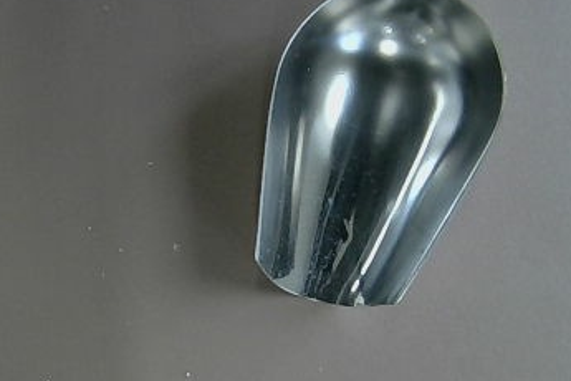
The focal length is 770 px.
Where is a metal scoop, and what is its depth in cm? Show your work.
Pixel: (386, 105)
Opposite edges: (281, 57), (501, 97)
Size in the image = √((501 − 281)² + (97 − 57)²) = 224 px
Actual size ≈ 9.5 cm
Depth = focal length × actual size / size in the image = 770 × 9.5 / 224 = 32.7 cm
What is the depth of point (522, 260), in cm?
36.9
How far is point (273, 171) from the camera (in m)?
0.35
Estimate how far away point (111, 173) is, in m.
0.38
